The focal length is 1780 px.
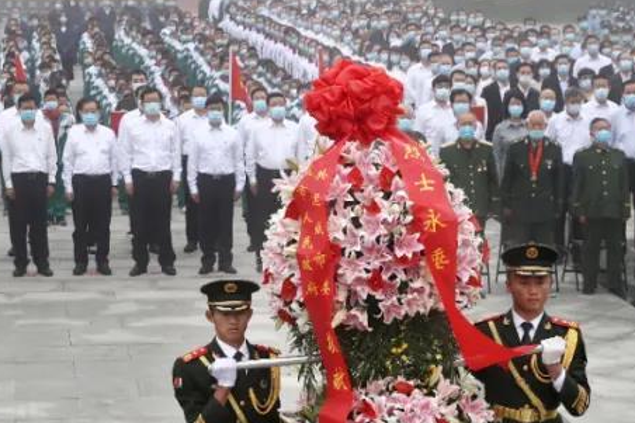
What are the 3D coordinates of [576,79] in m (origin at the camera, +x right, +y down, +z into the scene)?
(3.25, -1.65, 22.46)

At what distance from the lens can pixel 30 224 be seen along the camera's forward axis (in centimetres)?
1594

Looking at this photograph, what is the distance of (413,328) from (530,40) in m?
24.2

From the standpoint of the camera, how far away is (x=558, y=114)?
17866mm

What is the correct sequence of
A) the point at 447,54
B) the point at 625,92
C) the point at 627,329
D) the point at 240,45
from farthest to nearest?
the point at 240,45, the point at 447,54, the point at 625,92, the point at 627,329

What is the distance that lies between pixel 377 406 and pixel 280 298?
0.59 meters

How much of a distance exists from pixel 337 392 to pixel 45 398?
17.7 feet

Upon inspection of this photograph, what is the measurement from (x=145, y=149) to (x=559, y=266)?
3.92 metres

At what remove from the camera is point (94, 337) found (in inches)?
524

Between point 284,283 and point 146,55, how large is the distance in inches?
921

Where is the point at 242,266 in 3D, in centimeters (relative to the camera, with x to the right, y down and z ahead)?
(-70, 51, 1660)

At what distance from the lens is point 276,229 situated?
6659 mm

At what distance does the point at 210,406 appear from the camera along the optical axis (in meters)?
6.62

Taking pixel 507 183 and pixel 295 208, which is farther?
pixel 507 183

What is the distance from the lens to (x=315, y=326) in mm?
6534

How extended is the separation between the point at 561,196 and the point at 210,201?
10.3 ft

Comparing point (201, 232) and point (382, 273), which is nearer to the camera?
point (382, 273)

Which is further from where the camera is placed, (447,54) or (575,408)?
(447,54)

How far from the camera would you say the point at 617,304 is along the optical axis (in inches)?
583

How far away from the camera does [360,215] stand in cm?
646

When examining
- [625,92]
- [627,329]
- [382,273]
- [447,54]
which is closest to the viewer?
[382,273]

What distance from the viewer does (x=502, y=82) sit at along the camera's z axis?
2175 cm

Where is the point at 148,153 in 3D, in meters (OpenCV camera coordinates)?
(-1.51, -0.52, 15.85)
